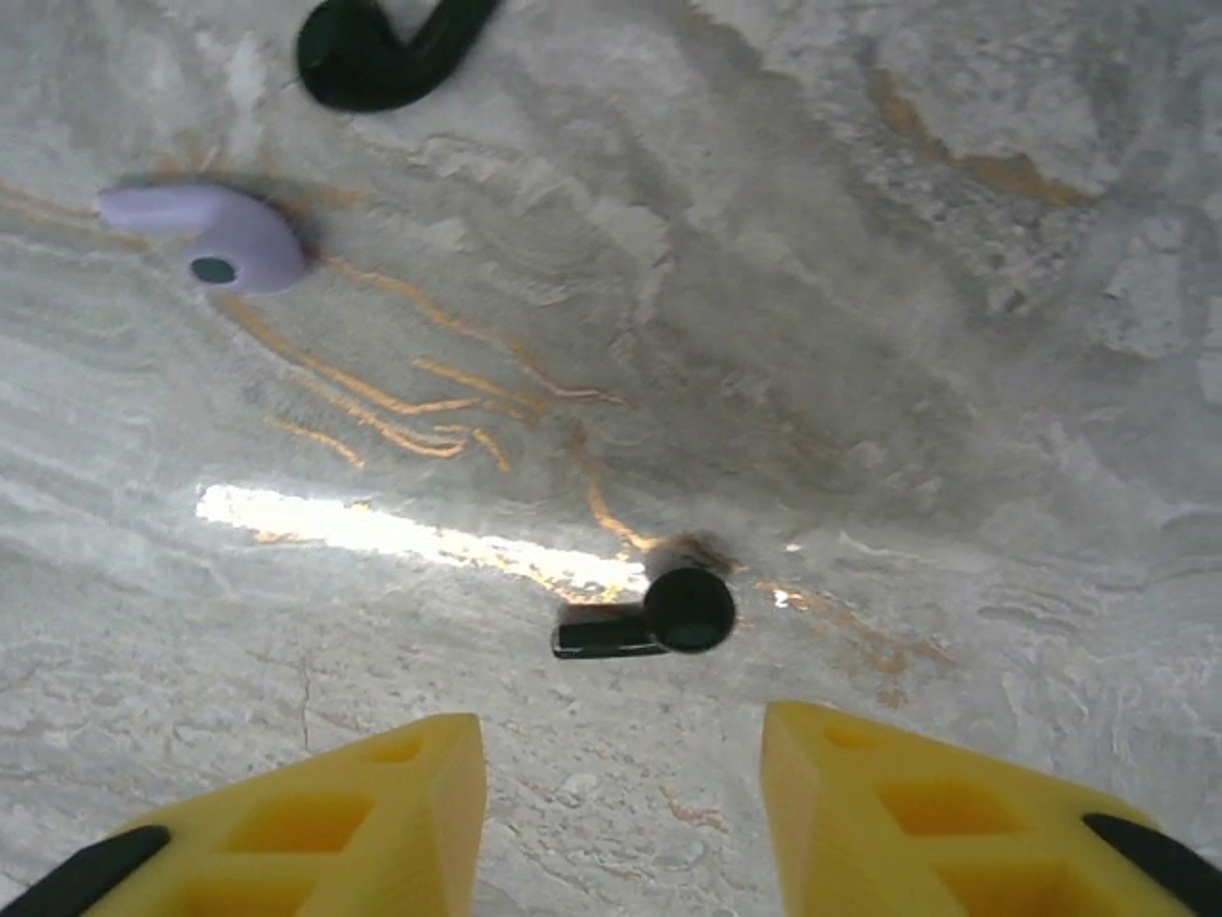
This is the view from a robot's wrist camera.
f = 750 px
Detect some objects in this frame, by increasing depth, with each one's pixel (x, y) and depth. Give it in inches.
1. black wireless earbud: [350, 56], 3.7 in
2. purple wireless earbud: [243, 247], 4.1 in
3. black wireless earbud: [686, 612], 4.8 in

